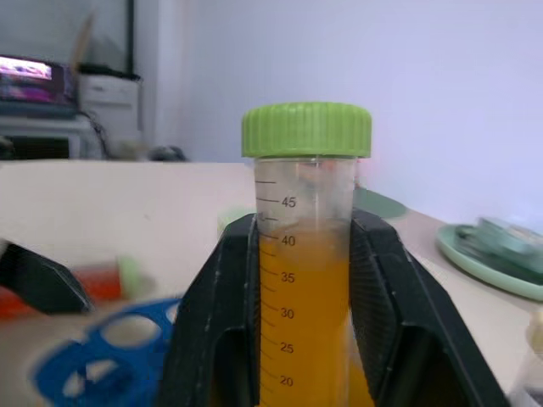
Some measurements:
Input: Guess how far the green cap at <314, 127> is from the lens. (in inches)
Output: 3
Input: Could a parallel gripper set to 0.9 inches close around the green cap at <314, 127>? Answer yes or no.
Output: Yes
